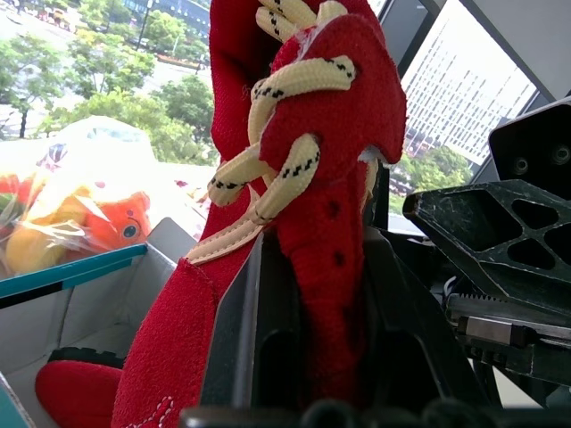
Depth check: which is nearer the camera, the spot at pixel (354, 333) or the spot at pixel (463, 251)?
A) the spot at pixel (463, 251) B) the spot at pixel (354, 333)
B) the spot at pixel (354, 333)

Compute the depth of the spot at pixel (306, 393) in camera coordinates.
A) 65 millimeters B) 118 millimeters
A) 65 millimeters

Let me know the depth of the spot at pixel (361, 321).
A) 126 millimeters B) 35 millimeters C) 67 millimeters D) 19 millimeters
C) 67 millimeters

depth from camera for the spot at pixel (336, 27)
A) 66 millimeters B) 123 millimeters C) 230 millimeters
A) 66 millimeters

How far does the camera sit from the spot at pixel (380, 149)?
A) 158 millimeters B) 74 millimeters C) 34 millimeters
B) 74 millimeters

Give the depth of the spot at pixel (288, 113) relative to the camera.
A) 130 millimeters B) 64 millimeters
B) 64 millimeters

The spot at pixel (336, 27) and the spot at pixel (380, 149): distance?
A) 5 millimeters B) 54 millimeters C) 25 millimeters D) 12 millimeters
C) 25 millimeters

